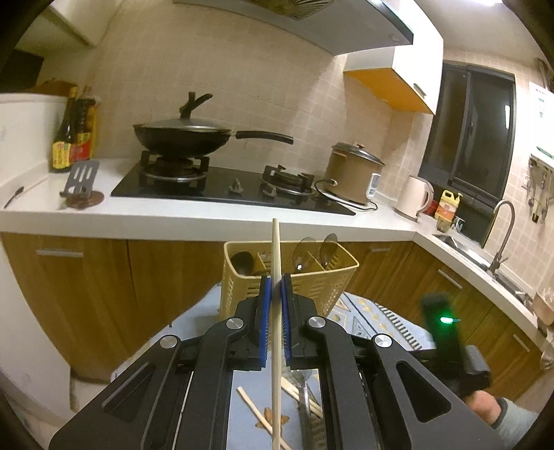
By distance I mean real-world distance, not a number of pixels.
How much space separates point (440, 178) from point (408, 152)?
1.123ft

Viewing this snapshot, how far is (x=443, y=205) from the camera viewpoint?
44.54 inches

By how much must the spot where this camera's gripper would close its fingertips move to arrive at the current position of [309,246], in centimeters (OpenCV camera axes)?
(5.0, -0.8, 19.1)

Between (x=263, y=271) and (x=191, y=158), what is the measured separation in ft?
1.70

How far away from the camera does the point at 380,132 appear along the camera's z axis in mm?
1222

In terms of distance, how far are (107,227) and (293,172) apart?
3.095 feet

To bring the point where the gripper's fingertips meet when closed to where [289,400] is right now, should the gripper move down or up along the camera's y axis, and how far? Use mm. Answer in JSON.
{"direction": "down", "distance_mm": 190}

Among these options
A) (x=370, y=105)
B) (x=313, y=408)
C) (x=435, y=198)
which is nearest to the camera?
(x=313, y=408)

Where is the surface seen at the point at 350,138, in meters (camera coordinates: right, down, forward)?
(0.443, -0.548, 1.145)

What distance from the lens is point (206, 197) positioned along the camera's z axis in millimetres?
466

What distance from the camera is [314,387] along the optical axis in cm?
23.7

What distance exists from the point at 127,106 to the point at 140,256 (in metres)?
0.69

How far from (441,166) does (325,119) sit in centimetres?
100.7

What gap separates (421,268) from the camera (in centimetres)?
78.4

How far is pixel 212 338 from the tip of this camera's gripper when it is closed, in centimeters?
6.6

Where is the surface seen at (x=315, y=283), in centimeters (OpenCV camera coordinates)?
(5.0, 6.8, 26.0)

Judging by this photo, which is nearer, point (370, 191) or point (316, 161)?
point (370, 191)

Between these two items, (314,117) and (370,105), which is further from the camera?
(370,105)

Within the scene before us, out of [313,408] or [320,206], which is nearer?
[313,408]

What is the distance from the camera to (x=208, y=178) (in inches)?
24.57

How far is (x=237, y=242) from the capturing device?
0.27 metres

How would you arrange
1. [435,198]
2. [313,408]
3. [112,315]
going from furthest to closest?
1. [435,198]
2. [112,315]
3. [313,408]

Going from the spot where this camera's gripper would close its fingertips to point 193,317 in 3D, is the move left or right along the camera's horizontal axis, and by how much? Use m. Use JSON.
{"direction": "left", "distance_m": 0.133}

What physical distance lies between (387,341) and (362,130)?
1.36 meters

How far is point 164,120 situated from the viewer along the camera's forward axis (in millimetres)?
473

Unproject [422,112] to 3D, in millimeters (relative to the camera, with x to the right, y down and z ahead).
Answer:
(951, -758, 985)

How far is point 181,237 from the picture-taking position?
0.37 meters
